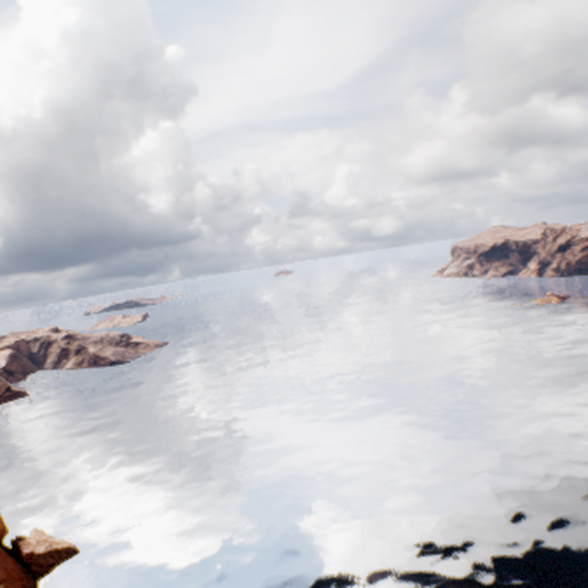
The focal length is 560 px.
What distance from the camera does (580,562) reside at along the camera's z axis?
4087cm

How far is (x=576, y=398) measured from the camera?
75.6 meters

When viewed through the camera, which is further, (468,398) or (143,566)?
(468,398)

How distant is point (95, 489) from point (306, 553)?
31435 millimetres

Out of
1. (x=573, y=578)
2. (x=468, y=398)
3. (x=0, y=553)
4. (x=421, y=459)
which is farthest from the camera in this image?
(x=468, y=398)

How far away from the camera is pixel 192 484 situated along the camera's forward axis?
61942mm

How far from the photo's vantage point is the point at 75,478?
222 ft

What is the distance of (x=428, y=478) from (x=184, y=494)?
26.4 metres

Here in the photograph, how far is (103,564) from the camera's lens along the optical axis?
152 ft

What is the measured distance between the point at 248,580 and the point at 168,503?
18.5 meters

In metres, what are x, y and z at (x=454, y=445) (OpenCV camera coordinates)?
(18.09, 17.93, 64.68)

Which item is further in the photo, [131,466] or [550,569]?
[131,466]

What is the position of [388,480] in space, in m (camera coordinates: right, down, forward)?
(9.64, 19.87, 57.55)

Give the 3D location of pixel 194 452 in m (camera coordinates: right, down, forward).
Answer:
(-13.57, 21.80, 72.05)

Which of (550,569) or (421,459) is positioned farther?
(421,459)

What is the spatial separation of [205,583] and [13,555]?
19.7 metres

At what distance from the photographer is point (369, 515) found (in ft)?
166

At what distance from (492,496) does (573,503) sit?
632 centimetres

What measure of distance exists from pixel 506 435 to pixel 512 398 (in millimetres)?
13637

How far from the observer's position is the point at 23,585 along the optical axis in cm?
4276

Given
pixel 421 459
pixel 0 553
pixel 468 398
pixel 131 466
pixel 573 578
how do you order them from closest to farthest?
1. pixel 573 578
2. pixel 0 553
3. pixel 421 459
4. pixel 131 466
5. pixel 468 398

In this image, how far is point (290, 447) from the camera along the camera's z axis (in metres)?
70.0

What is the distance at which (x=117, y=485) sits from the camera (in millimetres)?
63806
